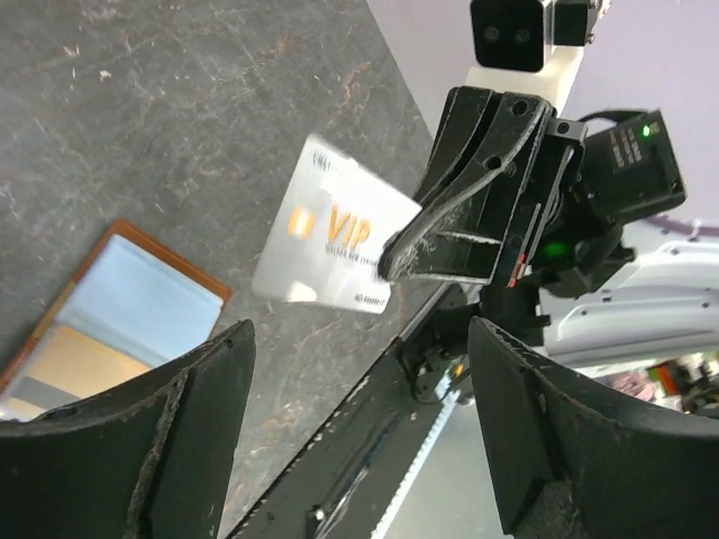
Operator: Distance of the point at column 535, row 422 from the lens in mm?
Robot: 90
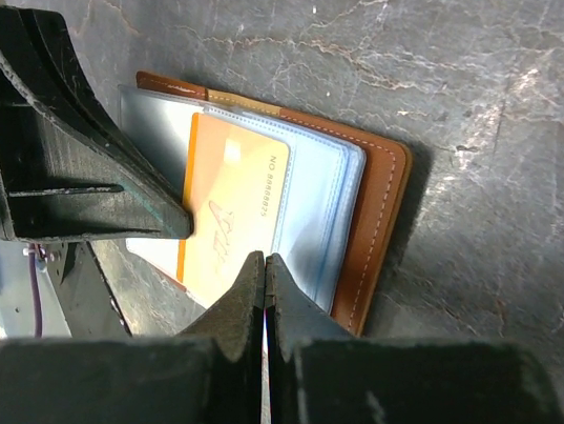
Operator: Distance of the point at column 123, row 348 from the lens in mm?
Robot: 33
